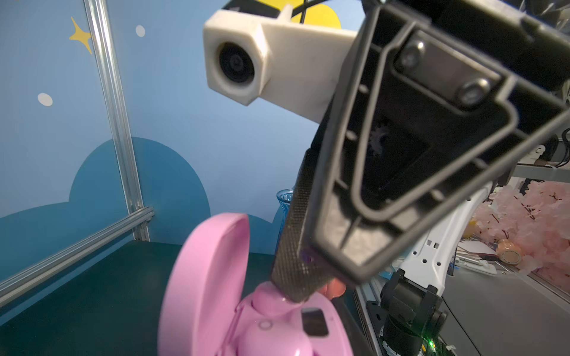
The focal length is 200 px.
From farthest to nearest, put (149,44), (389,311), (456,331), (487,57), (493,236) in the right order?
(493,236), (149,44), (456,331), (389,311), (487,57)

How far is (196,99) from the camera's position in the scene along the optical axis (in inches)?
22.24

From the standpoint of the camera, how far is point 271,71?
0.110m

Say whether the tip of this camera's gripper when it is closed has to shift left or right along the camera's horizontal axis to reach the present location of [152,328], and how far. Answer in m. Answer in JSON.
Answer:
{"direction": "left", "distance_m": 0.255}

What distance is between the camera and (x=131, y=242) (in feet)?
2.189

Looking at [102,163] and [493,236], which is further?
[493,236]

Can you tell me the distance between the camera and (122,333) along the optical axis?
389mm

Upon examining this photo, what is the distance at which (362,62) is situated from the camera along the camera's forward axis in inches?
2.52

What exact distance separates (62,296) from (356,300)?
0.699 m

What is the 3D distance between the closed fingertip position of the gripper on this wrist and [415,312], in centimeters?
33.4

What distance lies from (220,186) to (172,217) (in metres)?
0.207

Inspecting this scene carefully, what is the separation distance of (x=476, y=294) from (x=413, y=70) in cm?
72.7

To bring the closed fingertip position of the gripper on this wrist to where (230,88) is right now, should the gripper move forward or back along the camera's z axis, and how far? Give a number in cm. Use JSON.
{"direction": "forward", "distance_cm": 2.0}

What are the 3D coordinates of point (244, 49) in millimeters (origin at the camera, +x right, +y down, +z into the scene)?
(-18, -70, 100)

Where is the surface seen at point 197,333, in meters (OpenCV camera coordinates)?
(-0.028, 0.042, 0.067)

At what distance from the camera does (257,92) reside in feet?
0.367

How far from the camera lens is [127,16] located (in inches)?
20.31

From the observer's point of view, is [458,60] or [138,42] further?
[138,42]

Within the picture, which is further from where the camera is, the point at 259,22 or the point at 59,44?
the point at 59,44

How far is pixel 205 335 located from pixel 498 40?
0.135 metres

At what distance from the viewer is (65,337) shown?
0.374 meters

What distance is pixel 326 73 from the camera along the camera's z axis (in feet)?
0.345

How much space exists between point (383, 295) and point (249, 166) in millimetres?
456

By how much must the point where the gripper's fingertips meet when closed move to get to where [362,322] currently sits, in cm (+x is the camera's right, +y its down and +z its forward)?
(18.6, 20.7, 35.4)

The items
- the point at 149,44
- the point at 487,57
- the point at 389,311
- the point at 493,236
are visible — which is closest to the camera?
the point at 487,57

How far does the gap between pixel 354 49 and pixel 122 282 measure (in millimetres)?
657

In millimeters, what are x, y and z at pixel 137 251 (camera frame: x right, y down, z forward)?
(-447, 152, 625)
